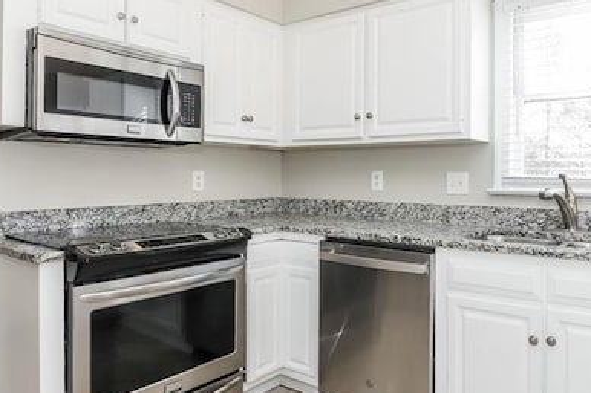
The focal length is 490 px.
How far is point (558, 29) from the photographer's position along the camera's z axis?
229cm

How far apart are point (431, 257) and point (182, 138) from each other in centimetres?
130

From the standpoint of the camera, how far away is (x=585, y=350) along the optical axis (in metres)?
1.71

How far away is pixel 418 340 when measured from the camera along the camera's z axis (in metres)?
2.12

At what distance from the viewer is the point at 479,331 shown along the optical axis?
6.47 ft

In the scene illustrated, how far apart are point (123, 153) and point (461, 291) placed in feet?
6.07

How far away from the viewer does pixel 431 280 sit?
81.5 inches

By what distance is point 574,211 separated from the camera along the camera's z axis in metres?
2.11

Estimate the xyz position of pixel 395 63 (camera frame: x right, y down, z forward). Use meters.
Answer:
(0.54, -0.72, 2.52)

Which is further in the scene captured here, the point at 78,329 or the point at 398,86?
the point at 398,86

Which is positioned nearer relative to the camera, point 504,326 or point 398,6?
point 504,326

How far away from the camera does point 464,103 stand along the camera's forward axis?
229 centimetres

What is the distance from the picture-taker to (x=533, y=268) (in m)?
1.80

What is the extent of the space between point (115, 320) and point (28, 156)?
931mm

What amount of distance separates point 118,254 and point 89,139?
67 cm

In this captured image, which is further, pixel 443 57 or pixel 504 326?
pixel 443 57

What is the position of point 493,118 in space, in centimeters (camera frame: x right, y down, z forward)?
(106, -42, 248)

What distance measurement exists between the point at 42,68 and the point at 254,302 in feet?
4.65

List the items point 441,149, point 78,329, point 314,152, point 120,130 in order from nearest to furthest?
point 78,329 < point 120,130 < point 441,149 < point 314,152

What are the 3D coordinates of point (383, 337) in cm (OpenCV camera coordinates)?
(41, 63, 224)

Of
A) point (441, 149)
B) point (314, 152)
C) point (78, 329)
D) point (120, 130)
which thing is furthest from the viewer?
point (314, 152)

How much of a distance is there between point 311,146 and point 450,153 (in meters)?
0.85

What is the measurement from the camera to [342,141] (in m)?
2.81
